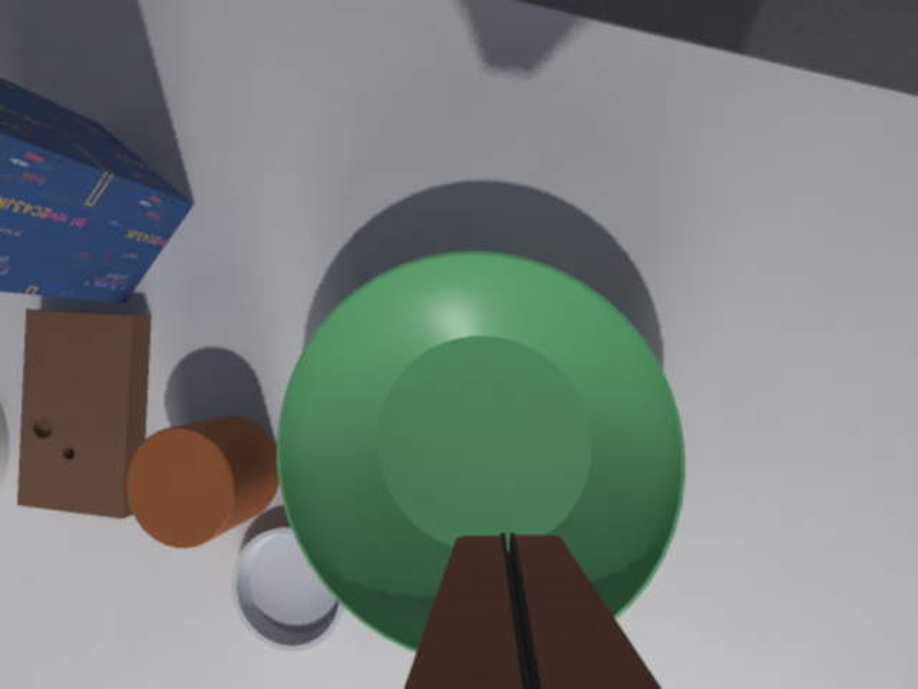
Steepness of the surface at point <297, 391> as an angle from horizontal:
65°
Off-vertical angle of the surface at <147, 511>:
90°
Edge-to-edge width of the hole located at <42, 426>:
11 mm
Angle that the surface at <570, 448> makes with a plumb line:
90°
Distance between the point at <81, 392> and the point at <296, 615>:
141 mm
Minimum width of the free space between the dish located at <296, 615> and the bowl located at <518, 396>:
21 mm
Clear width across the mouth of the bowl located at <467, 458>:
145 mm
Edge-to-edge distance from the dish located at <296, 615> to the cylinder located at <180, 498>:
8 mm
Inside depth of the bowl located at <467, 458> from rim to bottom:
30 mm
